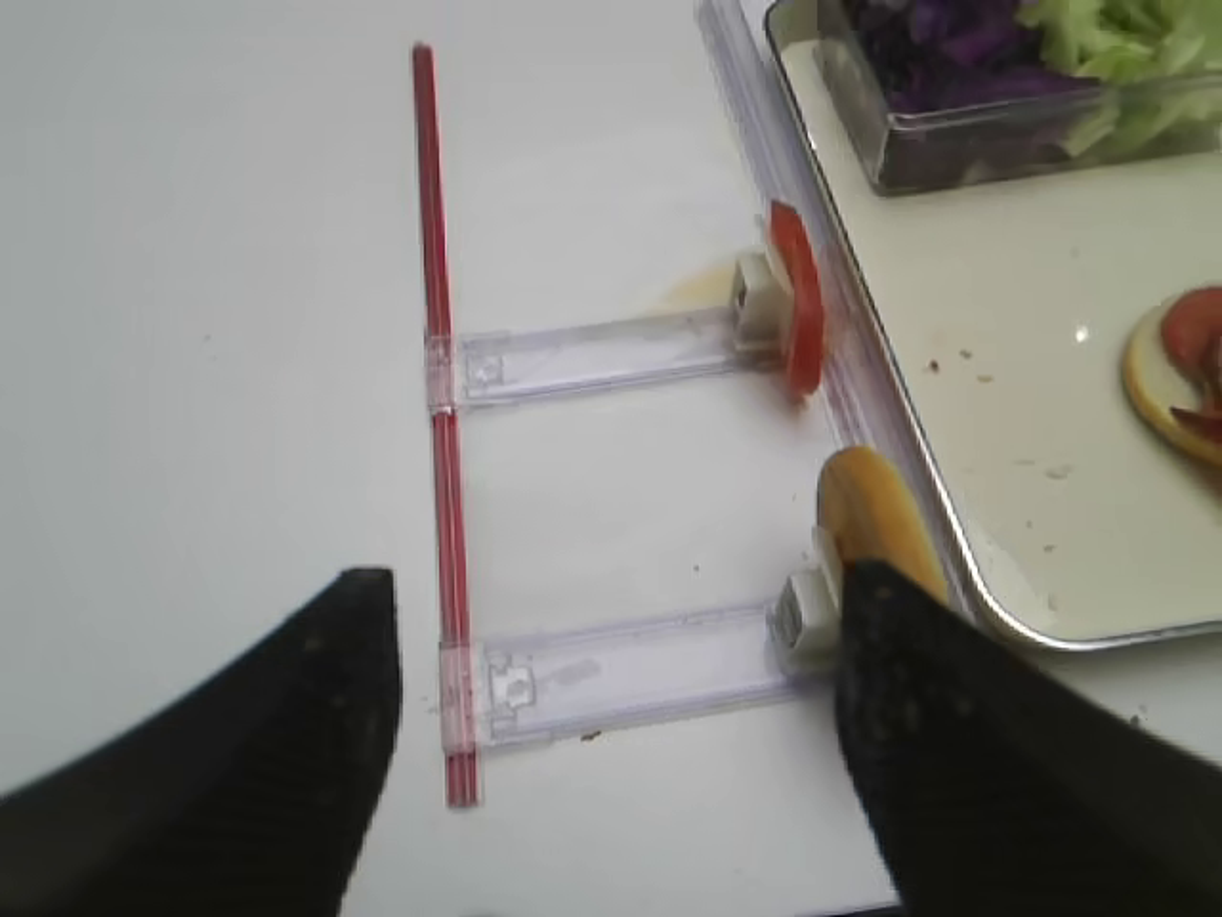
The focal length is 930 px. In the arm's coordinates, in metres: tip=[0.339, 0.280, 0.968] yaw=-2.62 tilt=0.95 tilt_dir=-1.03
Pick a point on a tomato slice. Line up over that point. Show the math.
Tomato slice: pixel (800, 323)
Spot straight below the gripper: (630, 866)
Gap right in the image ≈ 0.069 m
Gap up in the image ≈ 0.177 m
Image right, in the arm's axes = (cos(yaw), sin(yaw)) = (cos(-2.62), sin(-2.62)) = (-0.867, -0.498)
Image up, in the arm's axes = (-sin(yaw), cos(yaw)) = (0.498, -0.867)
Move = gap right × image right + gap up × image up = 0.069 × (-0.867, -0.498) + 0.177 × (0.498, -0.867) = (0.028, -0.188) m
New position = tip + move = (0.339, 0.280) + (0.028, -0.188) = (0.367, 0.092) m
Distance to move = √(0.028² + (-0.188)²) = 0.190 m
Lined up before moving (within 0.02 m)? 0.190 ≥ 0.02, so no
